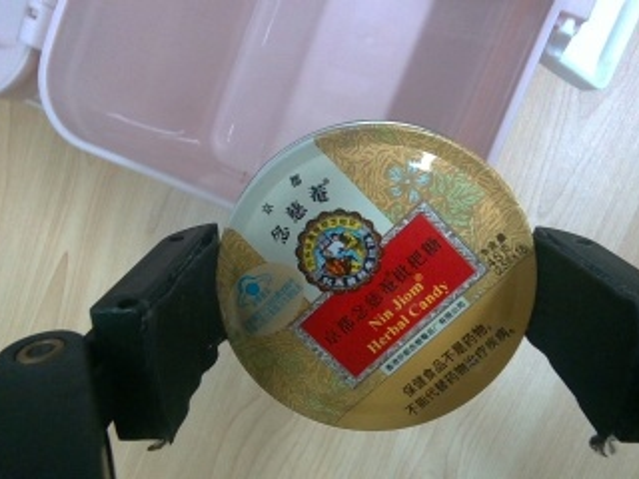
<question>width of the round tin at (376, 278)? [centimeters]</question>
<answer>It measures about 7 cm.</answer>
